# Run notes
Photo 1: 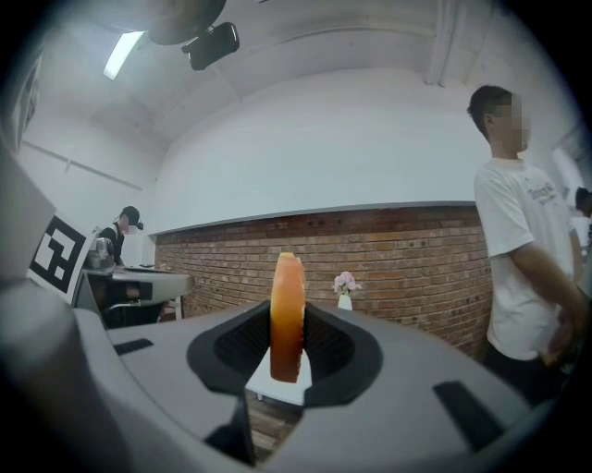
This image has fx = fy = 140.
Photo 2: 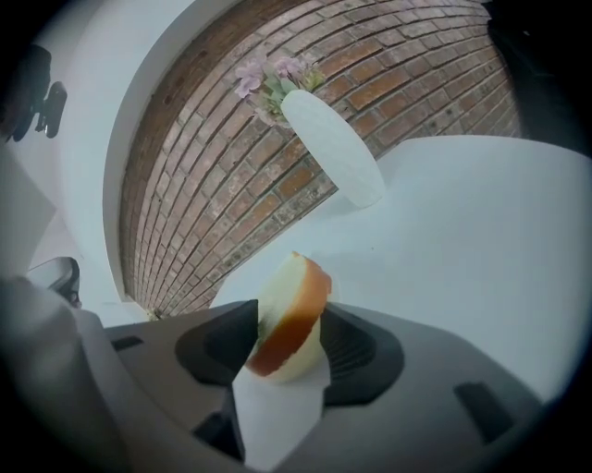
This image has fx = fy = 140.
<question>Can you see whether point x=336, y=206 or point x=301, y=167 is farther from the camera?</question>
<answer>point x=301, y=167</answer>
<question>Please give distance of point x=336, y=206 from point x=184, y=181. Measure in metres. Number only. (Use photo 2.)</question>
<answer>0.491</answer>
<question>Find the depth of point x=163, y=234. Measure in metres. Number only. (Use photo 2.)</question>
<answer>0.510</answer>
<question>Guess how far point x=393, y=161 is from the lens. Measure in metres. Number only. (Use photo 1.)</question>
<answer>0.672</answer>
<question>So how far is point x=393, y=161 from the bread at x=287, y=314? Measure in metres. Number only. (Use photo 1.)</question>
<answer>0.981</answer>
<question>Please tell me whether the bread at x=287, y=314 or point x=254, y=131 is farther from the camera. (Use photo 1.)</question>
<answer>point x=254, y=131</answer>
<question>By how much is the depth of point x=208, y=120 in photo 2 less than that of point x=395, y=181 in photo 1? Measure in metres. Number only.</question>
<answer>0.356</answer>
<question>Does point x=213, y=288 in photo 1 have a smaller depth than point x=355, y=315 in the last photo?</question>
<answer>no</answer>
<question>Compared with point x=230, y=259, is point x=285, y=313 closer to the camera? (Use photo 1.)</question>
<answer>yes</answer>
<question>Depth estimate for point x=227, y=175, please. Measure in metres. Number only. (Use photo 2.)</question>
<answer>0.377</answer>
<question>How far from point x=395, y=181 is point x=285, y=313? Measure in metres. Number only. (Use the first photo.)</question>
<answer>0.890</answer>
